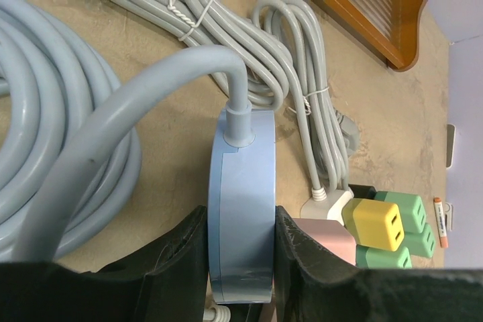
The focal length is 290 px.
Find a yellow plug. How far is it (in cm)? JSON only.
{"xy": [372, 217], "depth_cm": 25.3}
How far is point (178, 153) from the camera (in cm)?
19.3
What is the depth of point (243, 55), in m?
0.186
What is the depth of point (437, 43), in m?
0.613
